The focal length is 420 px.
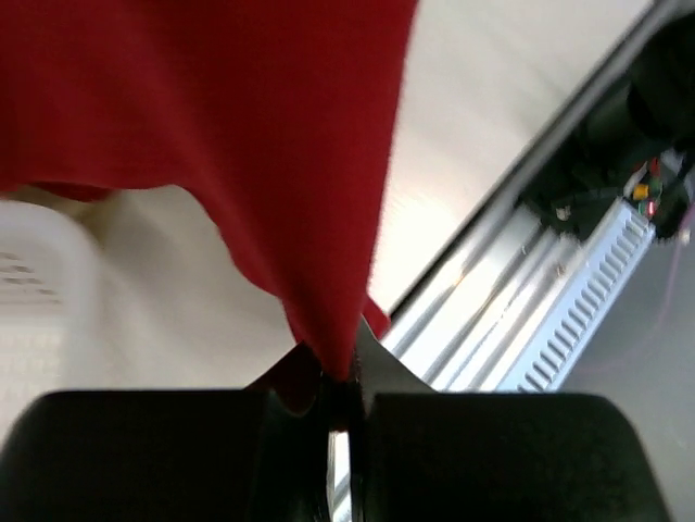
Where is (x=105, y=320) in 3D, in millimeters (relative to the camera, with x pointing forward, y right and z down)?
(282, -163, 37)

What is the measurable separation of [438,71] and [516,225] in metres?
0.16

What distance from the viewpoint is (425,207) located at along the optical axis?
348 mm

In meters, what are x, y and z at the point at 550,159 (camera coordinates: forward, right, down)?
(0.373, 0.178, -0.094)

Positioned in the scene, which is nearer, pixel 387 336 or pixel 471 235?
pixel 387 336

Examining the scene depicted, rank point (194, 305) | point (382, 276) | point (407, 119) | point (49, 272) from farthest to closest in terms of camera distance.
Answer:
point (407, 119) → point (382, 276) → point (194, 305) → point (49, 272)

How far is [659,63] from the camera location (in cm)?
28.0

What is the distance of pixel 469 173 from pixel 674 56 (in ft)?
0.50

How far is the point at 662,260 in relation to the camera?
1.236 feet

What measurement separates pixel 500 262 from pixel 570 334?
0.263 ft

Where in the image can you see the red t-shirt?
(217, 141)

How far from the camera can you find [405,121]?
0.37 m

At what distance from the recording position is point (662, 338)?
0.35m

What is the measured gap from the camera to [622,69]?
434 millimetres

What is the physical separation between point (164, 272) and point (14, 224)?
0.365 ft

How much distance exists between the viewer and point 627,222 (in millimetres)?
379

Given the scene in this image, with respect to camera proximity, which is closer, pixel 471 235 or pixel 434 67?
pixel 471 235

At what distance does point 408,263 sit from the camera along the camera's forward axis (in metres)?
0.33
